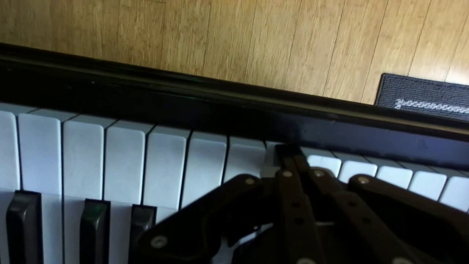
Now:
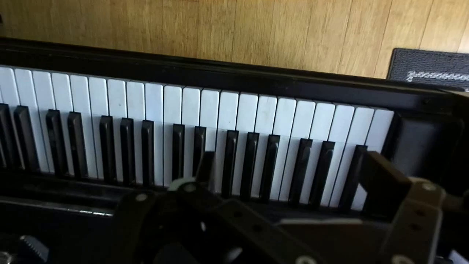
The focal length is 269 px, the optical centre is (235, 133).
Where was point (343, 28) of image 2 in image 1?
[330, 47]
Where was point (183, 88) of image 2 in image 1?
[108, 126]
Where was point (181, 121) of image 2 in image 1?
[103, 194]
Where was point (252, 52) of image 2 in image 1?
[227, 67]
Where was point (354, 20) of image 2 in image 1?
[342, 39]
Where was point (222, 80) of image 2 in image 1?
[195, 113]
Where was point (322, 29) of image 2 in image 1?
[307, 47]
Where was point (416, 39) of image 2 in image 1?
[406, 64]
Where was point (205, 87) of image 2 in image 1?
[159, 123]
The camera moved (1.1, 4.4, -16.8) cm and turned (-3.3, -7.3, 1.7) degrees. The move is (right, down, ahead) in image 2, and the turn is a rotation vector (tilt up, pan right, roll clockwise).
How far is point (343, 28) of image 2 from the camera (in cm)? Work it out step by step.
Match in image 1: (330, 47)
Lens distortion: small
Corrected for the turn = (330, 47) rotated by (3.3, 7.3, -1.7) degrees = (370, 21)
Disparity in x = 370 - 343 = 27 px
Pixels from centre = 370 - 235 = 135 px
Depth = (focal length * move right - pixels from centre * move ahead) / disparity = (269 * 1.1 - 135 * (-16.8)) / 27 = (295.9 - (-2268)) / 27 = 2563.9 / 27 = 95.0 cm
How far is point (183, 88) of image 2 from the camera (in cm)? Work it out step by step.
Match in image 1: (108, 126)
Lens distortion: small
Corrected for the turn = (108, 126) rotated by (3.3, 7.3, -1.7) degrees = (147, 114)
Disparity in x = 147 - 183 = -36 px
Pixels from centre = 147 - 235 = -88 px
Depth = (focal length * move right - pixels from centre * move ahead) / disparity = (269 * 1.1 - (-88) * (-16.8)) / (-36) = (295.9 - 1478.4) / (-36) = -1182.5 / (-36) = 32.8 cm
